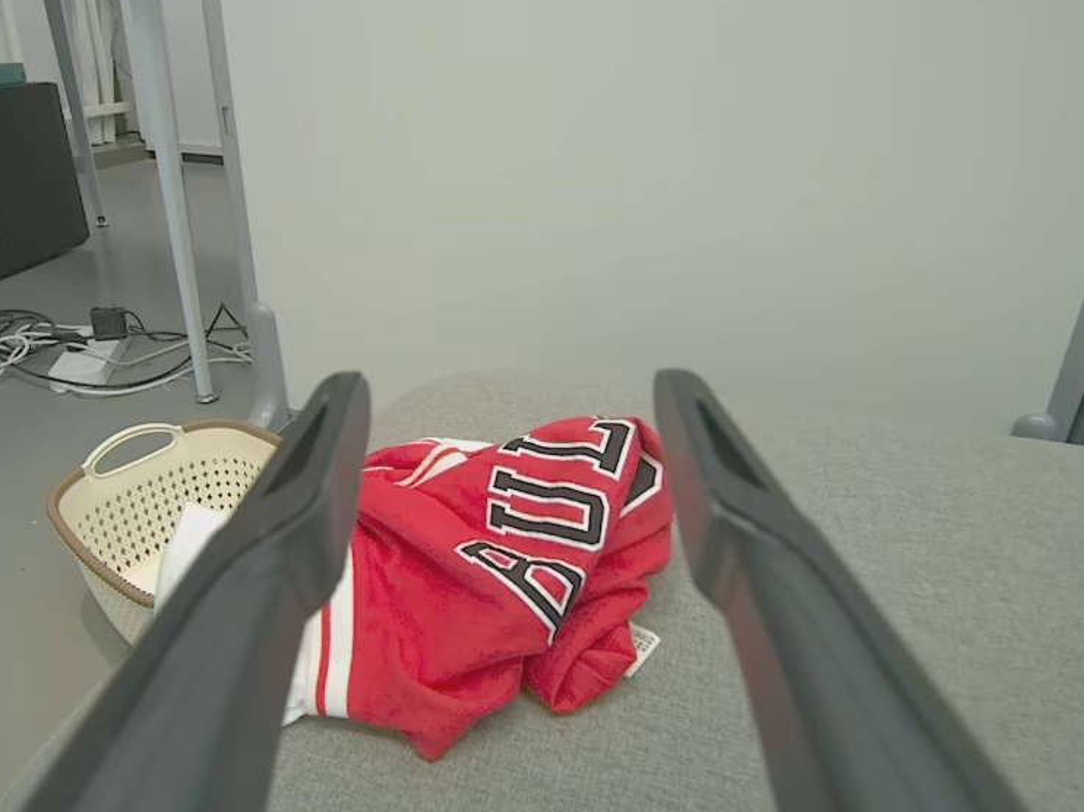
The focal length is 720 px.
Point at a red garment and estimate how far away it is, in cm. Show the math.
Pixel: (511, 537)
Endpoints: (432, 758), (546, 426)
Apparent span = sqrt((546 - 432)^2 + (758 - 426)^2) = 351 px
True span ≈ 13.5 cm
Distance from the camera = focal length * true span / apparent span = 720 * 13.5 / 351 = 27.7 cm
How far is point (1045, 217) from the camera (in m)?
0.680
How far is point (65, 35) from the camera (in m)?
2.067
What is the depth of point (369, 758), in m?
0.251
